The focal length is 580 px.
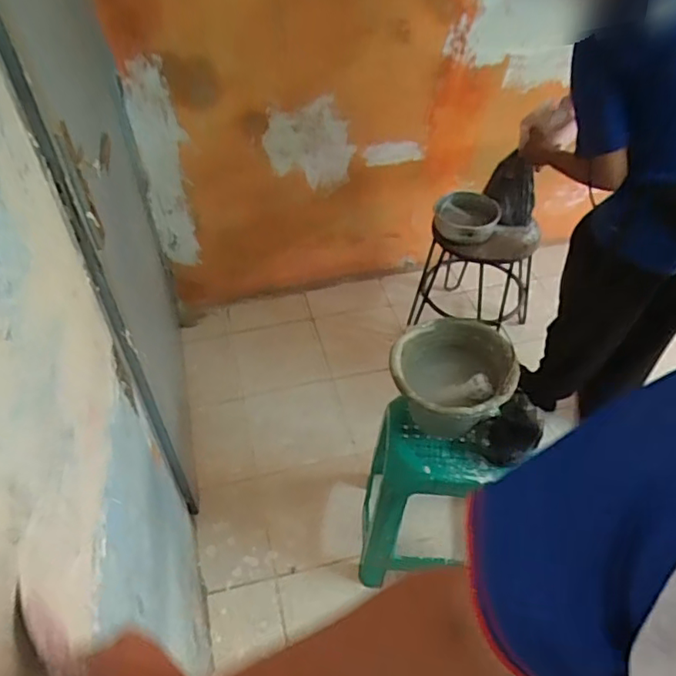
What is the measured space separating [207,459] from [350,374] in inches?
24.18

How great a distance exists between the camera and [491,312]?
232.0cm

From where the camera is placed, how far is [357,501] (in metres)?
1.663

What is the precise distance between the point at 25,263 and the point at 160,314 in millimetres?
1463

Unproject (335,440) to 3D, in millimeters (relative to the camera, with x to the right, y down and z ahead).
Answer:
(-8, 315, 1785)

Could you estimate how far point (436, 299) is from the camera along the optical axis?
2.303 m

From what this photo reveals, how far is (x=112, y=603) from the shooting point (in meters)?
0.763

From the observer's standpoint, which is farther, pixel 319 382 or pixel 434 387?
pixel 319 382

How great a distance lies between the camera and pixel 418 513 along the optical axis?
1.522m

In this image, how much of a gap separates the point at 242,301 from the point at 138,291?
0.417 metres

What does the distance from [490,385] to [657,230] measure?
0.436 meters

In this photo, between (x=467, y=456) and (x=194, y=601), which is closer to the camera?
(x=467, y=456)

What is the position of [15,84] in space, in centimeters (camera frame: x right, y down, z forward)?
(-42.4, -33.4, 76.0)

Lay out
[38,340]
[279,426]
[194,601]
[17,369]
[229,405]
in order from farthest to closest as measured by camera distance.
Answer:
[229,405]
[279,426]
[194,601]
[38,340]
[17,369]

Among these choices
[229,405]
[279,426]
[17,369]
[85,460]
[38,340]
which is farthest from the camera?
[229,405]

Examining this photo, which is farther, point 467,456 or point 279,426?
point 279,426

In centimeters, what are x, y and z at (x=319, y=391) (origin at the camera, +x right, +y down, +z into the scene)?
(-6.5, 18.4, 198.5)

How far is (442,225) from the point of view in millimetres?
1826

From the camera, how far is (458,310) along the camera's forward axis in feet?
7.615

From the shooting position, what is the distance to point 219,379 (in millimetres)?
2028

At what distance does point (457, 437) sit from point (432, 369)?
0.151 meters

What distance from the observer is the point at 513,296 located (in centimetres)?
212.2

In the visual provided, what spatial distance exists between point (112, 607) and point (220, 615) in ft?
2.479
